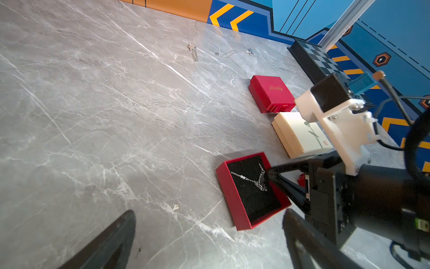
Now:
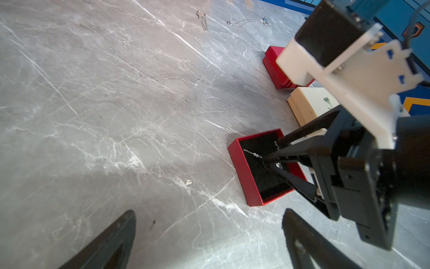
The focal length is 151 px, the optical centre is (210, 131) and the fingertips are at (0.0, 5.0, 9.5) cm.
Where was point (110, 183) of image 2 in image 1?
[98, 210]
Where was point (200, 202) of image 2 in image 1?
[187, 227]
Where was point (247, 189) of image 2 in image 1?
[234, 211]
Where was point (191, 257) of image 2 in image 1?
out of view
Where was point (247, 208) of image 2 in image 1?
[233, 232]
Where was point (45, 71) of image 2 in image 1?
[43, 103]
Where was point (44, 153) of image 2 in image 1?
[35, 182]
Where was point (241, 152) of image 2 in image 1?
[229, 174]
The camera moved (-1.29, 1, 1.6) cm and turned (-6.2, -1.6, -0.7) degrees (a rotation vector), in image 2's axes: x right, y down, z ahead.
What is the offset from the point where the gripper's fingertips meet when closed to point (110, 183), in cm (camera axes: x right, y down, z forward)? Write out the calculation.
Same point in image 1: (98, 210)
Lens distortion: small
Corrected for the turn = (98, 210) rotated by (6.2, 1.6, 0.7) degrees = (109, 188)
Disparity in y = 188 - 183 = 5 px, too small to triangulate
Estimated depth ≈ 16.5 cm
Right of the camera ≈ -10.9 cm
Down from the camera ≈ 5.3 cm
From the fingertips = (right, down, depth) - fingertips = (-10.9, 5.3, 16.5) - (0.0, 5.0, 9.5) = (-10.9, 0.3, 7.0) cm
Would the fingertips close on that exact spot? no
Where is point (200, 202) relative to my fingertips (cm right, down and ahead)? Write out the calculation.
Same point in image 1: (187, 227)
Lens distortion: small
Corrected for the turn = (187, 227) rotated by (6.2, 1.6, 0.7) degrees = (192, 205)
Disparity in x = 192 - 200 = -8 px, too small to triangulate
Estimated depth ≈ 18.3 cm
Right of the camera ≈ -1.2 cm
Down from the camera ≈ 8.0 cm
From the fingertips = (right, down, depth) - fingertips = (-1.2, 8.0, 18.3) - (0.0, 5.0, 9.5) = (-1.2, 3.0, 8.8) cm
Would the fingertips close on that exact spot? no
